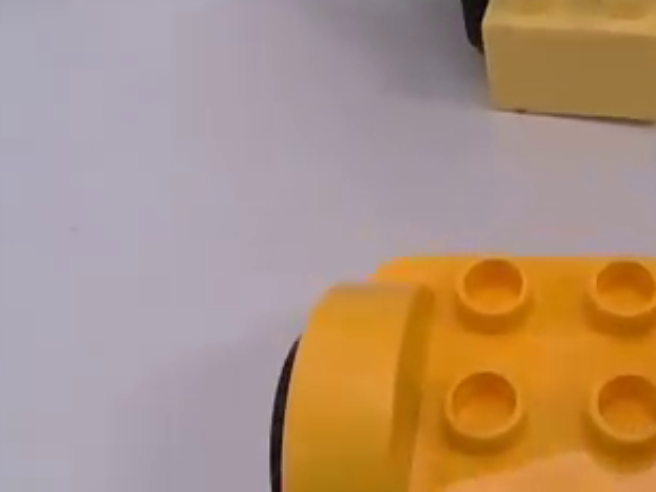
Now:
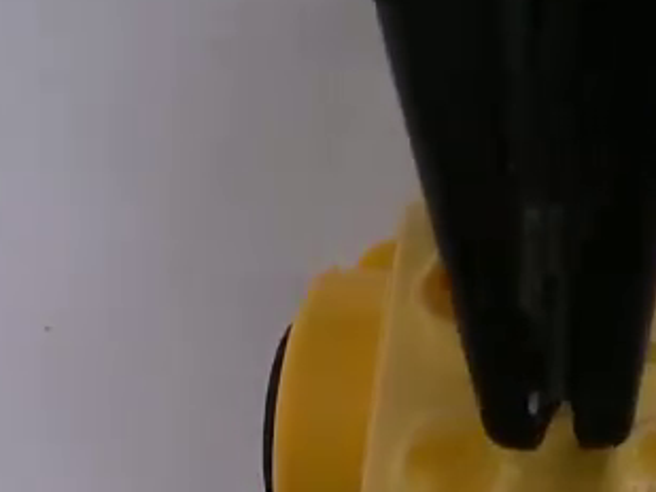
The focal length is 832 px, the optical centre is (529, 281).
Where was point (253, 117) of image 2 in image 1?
[261, 65]
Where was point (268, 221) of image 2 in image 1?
[273, 145]
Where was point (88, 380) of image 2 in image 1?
[112, 266]
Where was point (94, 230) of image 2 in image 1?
[119, 150]
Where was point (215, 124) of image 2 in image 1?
[227, 69]
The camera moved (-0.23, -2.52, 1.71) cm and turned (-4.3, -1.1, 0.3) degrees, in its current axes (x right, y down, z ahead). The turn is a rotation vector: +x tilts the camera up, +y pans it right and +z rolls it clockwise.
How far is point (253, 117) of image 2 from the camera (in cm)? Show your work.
Same point in image 1: (261, 65)
Lens distortion: small
Without the rotation = (261, 65) rotated by (4.3, 1.1, -0.3) degrees = (271, 0)
Disparity in y = 0 - 117 = -117 px
Pixels from centre = 0 - 281 = -281 px
Depth = (focal length * move down - pixels from centre * move ahead) / disparity = (832 * (-2.52) - (-281) * 1.71) / (-117) = (-2096.64 - (-480.51)) / (-117) = -1616.13 / (-117) = 13.8 cm
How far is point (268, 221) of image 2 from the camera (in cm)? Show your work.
Same point in image 1: (273, 145)
Lens distortion: small
Without the rotation = (273, 145) rotated by (4.3, 1.1, -0.3) degrees = (286, 82)
Disparity in y = 82 - 221 = -139 px
Pixels from centre = 82 - 281 = -199 px
Depth = (focal length * move down - pixels from centre * move ahead) / disparity = (832 * (-2.52) - (-199) * 1.71) / (-139) = (-2096.64 - (-340.29)) / (-139) = -1756.35 / (-139) = 12.6 cm
